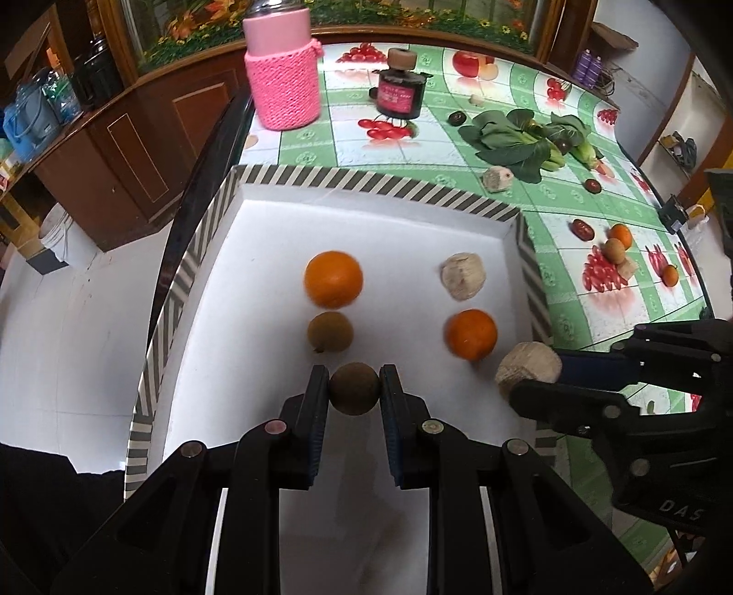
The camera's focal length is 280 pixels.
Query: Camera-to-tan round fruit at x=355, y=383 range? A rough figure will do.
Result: Approx. 11cm
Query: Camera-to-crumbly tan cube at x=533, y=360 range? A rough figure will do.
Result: Approx. 10cm
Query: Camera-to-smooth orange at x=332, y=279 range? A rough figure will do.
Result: Approx. 15cm
